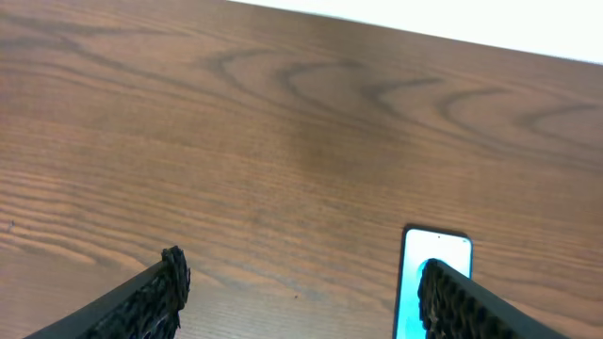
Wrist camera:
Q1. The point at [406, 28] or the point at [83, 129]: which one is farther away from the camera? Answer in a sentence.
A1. The point at [406, 28] lies farther out.

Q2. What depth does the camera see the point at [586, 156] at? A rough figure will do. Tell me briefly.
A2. Looks like 38cm.

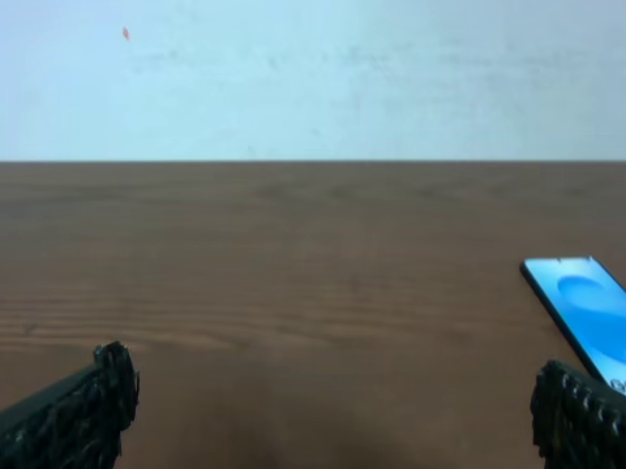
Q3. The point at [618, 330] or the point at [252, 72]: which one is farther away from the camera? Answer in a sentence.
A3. The point at [252, 72] lies farther out.

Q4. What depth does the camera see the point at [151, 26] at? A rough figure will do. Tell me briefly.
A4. Looks like 53cm.

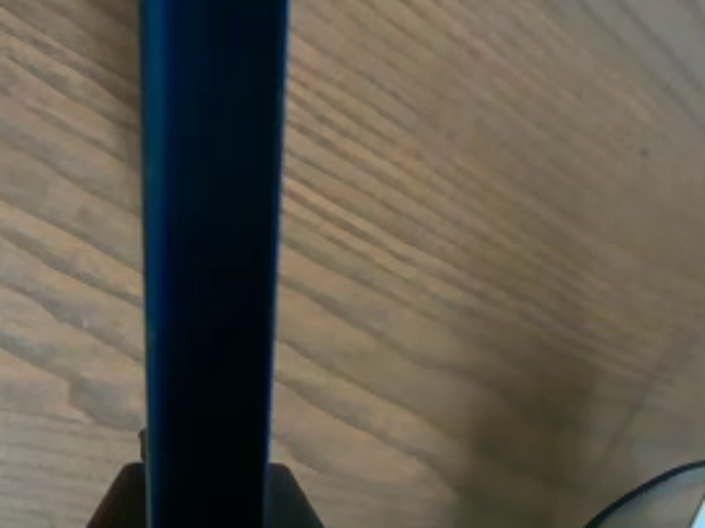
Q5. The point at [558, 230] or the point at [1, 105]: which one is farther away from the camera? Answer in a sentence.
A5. The point at [558, 230] lies farther out.

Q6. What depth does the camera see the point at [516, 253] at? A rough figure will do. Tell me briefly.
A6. Looks like 35cm.

